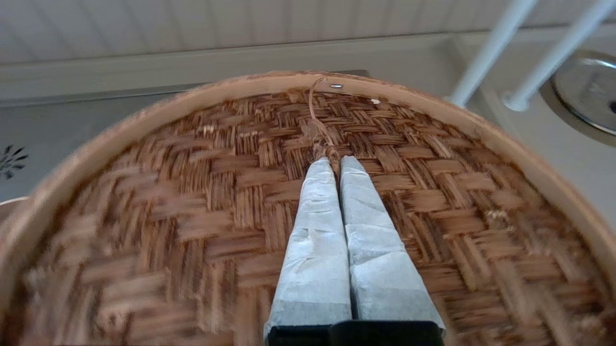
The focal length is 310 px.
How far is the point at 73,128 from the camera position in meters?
0.54

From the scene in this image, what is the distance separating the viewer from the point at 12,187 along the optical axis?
1.677ft

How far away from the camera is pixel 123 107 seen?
54.8cm

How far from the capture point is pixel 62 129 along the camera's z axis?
1.775 feet

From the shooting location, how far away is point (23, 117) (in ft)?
1.81
